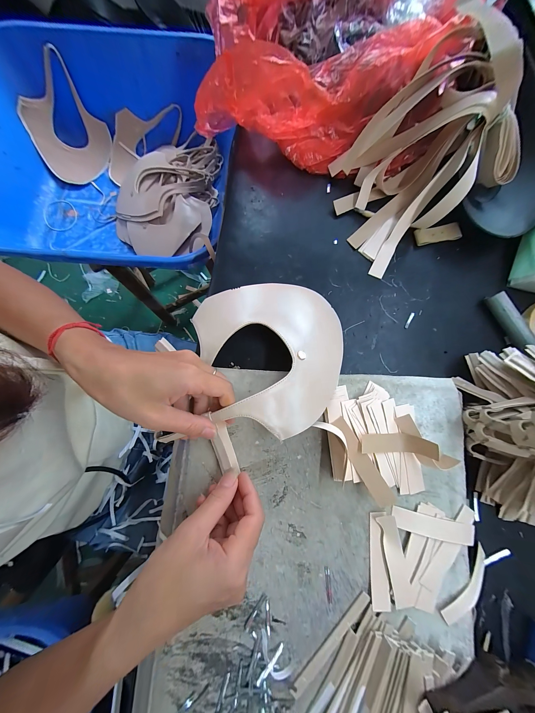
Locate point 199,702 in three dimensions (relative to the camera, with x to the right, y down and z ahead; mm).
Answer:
(-61, 310, 205)

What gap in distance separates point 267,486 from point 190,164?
0.727 meters

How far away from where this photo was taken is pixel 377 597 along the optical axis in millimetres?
220

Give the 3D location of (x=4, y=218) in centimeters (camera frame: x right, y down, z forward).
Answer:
(-61.1, -32.2, 53.2)

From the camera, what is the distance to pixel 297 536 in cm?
23.0

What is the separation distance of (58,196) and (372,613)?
3.265ft

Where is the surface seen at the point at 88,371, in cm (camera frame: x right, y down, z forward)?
(-13.8, 1.2, 17.6)

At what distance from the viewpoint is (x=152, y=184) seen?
1.800ft

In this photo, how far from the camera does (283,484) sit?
23.6 centimetres

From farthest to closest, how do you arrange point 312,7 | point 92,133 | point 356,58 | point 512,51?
point 92,133 > point 312,7 > point 356,58 > point 512,51

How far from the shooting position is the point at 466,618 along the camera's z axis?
0.727 ft

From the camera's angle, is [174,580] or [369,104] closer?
[174,580]

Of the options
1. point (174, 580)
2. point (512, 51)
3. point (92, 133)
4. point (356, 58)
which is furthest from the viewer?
point (92, 133)

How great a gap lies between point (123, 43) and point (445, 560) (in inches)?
41.53

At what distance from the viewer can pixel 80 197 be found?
604 millimetres

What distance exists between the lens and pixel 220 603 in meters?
0.158

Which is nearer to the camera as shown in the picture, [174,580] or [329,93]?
[174,580]

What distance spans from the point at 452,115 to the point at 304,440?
386mm

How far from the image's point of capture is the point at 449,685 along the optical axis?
0.656 ft

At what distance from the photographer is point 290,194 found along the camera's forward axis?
318mm

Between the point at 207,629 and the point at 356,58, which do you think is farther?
the point at 356,58

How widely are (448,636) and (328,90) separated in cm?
59.1

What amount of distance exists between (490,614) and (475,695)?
0.269 ft
